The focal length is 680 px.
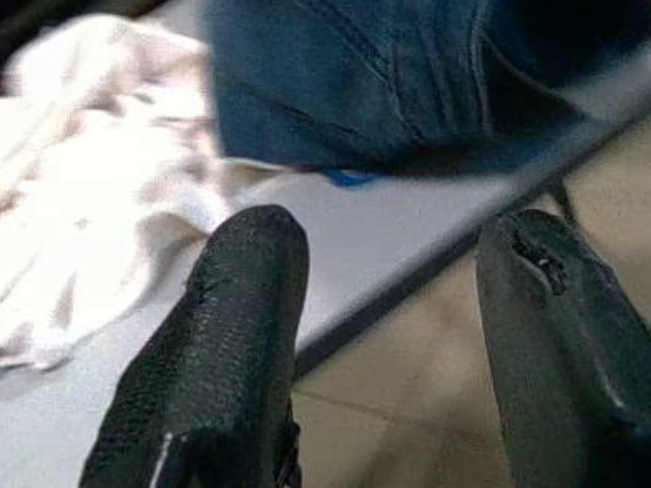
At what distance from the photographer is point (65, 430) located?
283 mm

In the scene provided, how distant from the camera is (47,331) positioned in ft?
1.08

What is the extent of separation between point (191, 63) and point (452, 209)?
0.29 meters

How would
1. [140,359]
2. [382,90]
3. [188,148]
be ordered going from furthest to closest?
[188,148]
[382,90]
[140,359]

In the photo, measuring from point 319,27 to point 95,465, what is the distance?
9.43 inches

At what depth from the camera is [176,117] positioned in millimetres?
447

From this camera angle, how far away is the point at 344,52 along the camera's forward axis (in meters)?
0.28

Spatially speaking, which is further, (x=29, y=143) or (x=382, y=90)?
(x=29, y=143)

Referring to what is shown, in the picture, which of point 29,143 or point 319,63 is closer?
point 319,63

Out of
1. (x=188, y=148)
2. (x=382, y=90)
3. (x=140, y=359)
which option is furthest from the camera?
(x=188, y=148)

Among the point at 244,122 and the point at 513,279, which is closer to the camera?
the point at 513,279

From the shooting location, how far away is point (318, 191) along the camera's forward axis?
0.34 metres

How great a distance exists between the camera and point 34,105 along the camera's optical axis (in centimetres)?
45.3

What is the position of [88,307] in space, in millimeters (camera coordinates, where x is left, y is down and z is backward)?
(115, 31, -332)

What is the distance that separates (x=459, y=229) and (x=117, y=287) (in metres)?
0.17

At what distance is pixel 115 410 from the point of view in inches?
2.61

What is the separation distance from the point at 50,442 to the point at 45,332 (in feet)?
0.21

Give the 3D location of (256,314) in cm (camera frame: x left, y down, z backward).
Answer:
(0.7, 0.7, -7.0)

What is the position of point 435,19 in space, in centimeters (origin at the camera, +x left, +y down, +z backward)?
(-4.3, -8.8, -25.6)

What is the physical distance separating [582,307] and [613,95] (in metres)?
0.25

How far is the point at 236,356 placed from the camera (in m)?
0.07

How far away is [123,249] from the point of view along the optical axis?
0.35 m

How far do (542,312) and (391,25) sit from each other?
21.3cm
